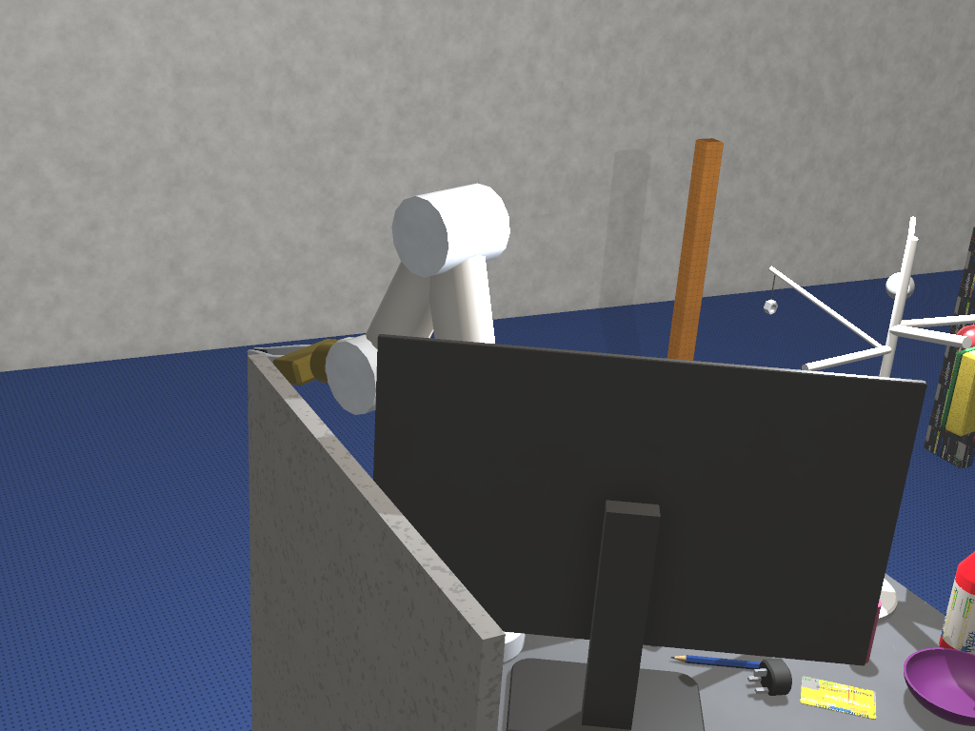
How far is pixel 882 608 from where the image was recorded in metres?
1.612

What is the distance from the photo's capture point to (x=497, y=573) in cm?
132.9

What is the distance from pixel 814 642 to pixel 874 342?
0.402 meters

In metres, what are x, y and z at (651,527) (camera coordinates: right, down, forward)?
(0.168, 0.166, 1.264)

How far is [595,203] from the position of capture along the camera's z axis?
4544mm

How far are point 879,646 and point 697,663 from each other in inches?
9.72

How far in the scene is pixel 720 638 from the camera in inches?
52.78

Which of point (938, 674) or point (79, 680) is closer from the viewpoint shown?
point (938, 674)

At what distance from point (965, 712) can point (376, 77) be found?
9.947 ft

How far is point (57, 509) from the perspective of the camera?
10.203ft

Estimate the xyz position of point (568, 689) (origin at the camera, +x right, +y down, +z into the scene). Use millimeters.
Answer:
(94, 373, 1422)

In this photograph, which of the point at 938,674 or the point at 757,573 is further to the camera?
the point at 938,674

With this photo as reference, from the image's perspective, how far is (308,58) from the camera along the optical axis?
388.4cm

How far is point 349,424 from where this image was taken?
3667mm

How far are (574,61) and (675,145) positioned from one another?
55.7 centimetres

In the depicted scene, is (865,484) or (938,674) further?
(938,674)

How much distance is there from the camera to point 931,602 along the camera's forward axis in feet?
9.768
